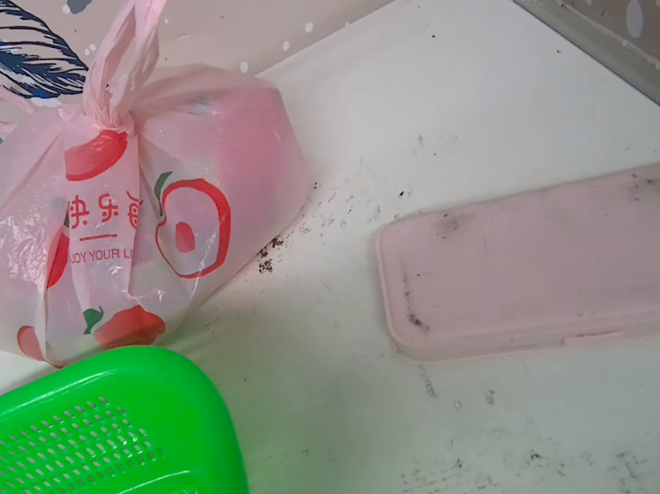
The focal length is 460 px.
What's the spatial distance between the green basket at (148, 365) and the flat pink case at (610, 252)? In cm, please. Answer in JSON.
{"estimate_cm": 25.3}
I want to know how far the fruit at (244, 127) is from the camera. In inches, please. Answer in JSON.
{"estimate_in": 12.5}
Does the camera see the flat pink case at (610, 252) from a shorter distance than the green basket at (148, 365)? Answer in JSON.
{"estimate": false}
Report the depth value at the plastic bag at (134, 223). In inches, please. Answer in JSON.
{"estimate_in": 11.0}
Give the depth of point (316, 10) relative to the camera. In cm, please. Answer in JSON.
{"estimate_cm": 51.9}
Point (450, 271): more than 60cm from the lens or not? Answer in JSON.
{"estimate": false}
